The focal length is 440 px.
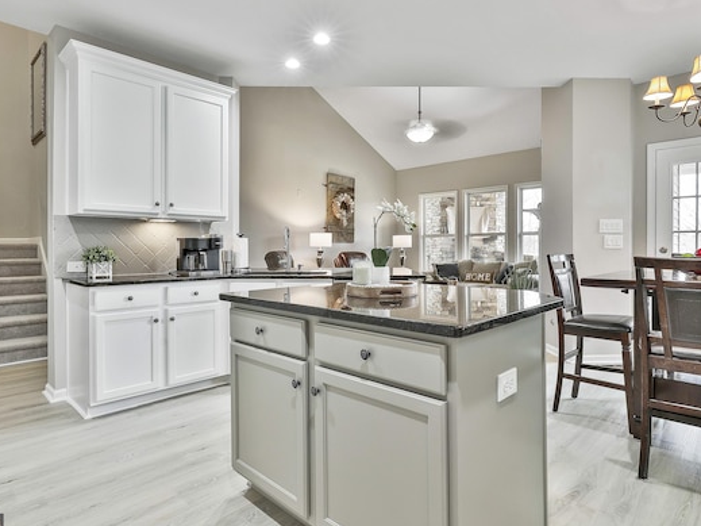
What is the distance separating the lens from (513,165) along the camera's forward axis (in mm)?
7478

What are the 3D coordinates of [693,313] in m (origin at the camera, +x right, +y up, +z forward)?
(1.54, -0.22, 2.00)

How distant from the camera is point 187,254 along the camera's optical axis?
3.59 metres

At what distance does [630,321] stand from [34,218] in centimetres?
661

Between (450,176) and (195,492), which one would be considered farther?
(450,176)

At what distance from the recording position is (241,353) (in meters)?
1.94

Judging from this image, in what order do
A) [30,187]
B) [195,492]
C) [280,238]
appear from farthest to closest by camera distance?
[280,238]
[30,187]
[195,492]

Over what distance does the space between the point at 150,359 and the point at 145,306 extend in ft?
1.23

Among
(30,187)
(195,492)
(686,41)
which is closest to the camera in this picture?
(195,492)

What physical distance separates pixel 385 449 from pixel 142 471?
1.52 meters

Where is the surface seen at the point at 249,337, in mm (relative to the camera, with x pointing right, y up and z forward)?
(-434, -316, 1892)

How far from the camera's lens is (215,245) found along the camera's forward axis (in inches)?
145

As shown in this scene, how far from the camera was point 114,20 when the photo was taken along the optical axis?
3.06 meters

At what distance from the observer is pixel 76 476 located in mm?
2185

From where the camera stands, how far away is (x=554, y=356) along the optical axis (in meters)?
4.46

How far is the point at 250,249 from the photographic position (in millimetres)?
6611

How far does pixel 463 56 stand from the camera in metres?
3.70

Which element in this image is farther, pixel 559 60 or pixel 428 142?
pixel 428 142

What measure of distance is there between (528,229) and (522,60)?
4.10m

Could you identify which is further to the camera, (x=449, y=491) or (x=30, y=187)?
(x=30, y=187)

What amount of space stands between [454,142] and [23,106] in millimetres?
6512

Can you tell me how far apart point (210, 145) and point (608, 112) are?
3673 millimetres

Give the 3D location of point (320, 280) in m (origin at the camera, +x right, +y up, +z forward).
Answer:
(-0.26, -0.15, 3.84)
